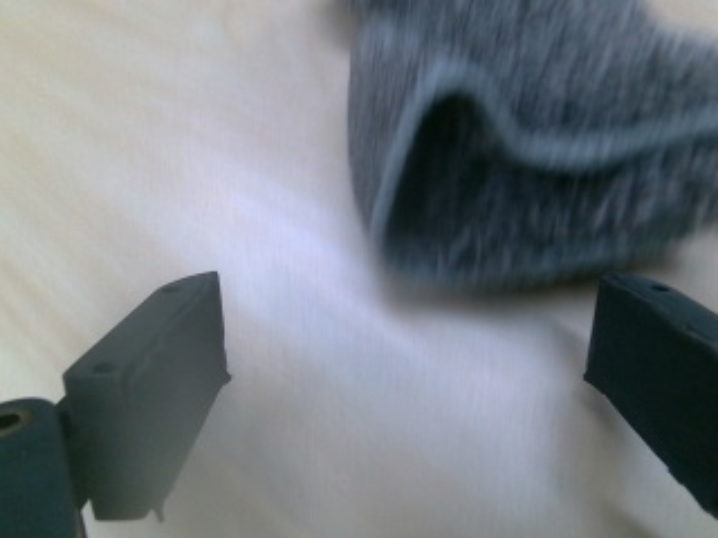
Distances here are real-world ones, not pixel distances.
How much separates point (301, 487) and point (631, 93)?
0.458 feet

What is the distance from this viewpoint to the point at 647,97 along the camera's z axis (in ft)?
0.431

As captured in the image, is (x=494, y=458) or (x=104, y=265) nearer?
(x=494, y=458)

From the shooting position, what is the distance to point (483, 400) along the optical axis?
5.26 inches

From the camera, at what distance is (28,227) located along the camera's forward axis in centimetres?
17.7

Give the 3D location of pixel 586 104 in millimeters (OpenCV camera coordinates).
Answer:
(62, -45, 132)

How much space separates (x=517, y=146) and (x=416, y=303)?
53mm

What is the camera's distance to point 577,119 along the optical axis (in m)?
0.131

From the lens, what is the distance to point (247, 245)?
6.40 inches

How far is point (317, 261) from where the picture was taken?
0.516ft

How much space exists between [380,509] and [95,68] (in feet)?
0.686

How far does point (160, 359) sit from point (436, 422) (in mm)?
82

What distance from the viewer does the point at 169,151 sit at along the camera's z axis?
0.184 metres

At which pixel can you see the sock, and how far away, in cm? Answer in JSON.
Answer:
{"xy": [550, 144], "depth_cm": 12.9}

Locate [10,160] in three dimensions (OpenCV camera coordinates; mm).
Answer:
(-137, -43, 192)

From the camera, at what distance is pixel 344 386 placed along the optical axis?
0.458 feet

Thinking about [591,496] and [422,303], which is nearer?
[591,496]

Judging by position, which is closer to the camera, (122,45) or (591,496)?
(591,496)
